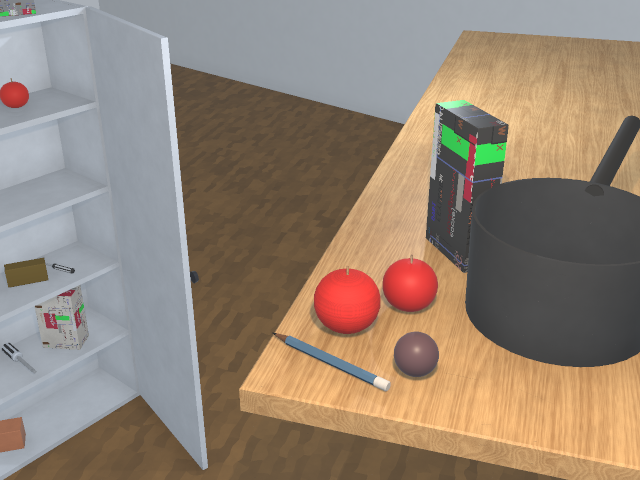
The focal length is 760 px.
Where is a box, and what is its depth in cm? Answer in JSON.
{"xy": [461, 173], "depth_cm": 86.4}
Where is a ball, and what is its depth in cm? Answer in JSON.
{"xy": [416, 354], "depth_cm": 70.3}
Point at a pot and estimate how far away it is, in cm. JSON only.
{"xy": [553, 291], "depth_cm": 70.8}
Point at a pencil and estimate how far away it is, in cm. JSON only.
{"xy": [335, 362], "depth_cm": 73.5}
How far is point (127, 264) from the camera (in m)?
1.88
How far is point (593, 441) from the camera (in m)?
0.65
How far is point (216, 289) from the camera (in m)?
2.61
